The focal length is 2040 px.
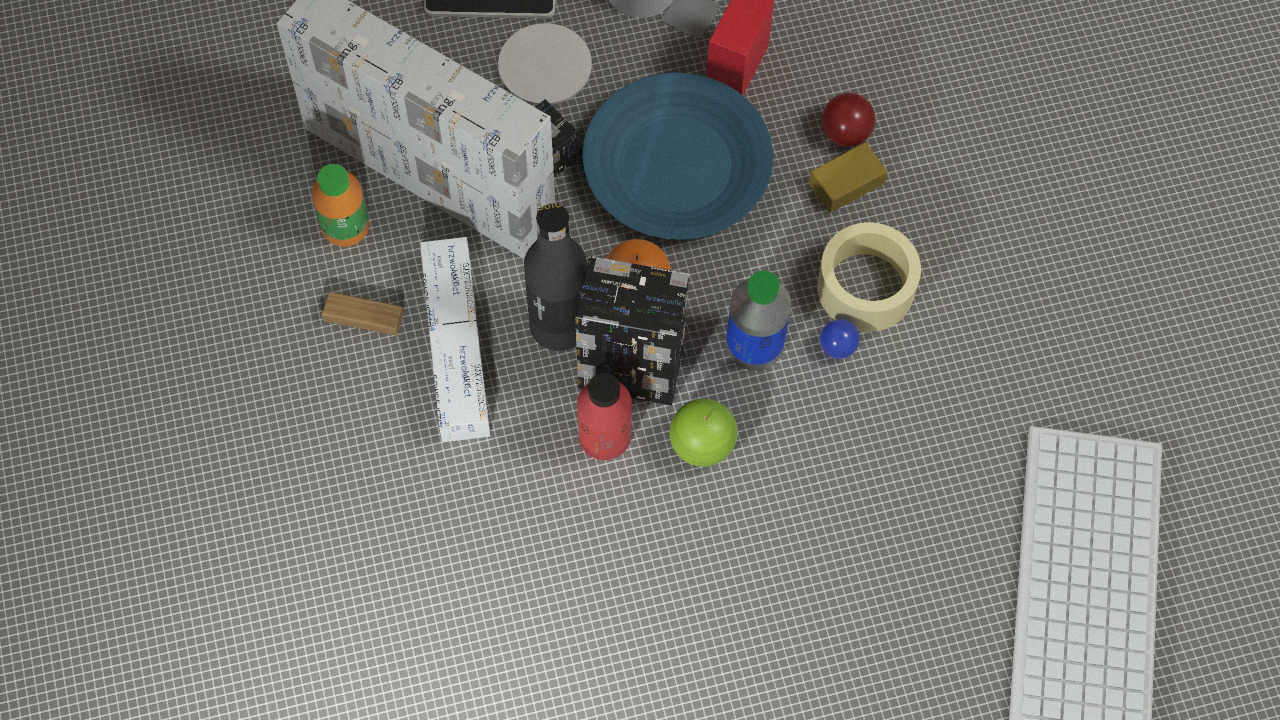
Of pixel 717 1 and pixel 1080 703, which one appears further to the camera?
pixel 717 1

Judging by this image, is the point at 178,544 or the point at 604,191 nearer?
the point at 178,544

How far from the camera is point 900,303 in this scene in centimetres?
202.4

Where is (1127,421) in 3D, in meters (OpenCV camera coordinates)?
(0.485, 0.061, 2.028)

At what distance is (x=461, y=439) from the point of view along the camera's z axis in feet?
6.595

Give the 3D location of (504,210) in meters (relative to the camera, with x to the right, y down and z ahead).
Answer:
(-0.134, -0.148, 2.018)

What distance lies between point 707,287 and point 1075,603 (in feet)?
1.587

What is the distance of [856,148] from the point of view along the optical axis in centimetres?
211.8

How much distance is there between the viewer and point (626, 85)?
2.149 metres

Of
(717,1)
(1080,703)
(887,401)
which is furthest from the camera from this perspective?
(717,1)

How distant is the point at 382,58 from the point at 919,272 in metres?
0.570

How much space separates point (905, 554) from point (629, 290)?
37.5 centimetres

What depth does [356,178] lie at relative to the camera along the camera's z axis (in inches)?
80.61

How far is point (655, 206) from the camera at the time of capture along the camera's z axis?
2115 millimetres

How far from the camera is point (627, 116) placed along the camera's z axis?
2.148 meters

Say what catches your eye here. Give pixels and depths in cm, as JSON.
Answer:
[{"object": "ball", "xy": [848, 119], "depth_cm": 210.3}, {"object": "box", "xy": [740, 42], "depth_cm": 209.5}]

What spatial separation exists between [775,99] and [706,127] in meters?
0.083

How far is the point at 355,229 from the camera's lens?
207.3 cm
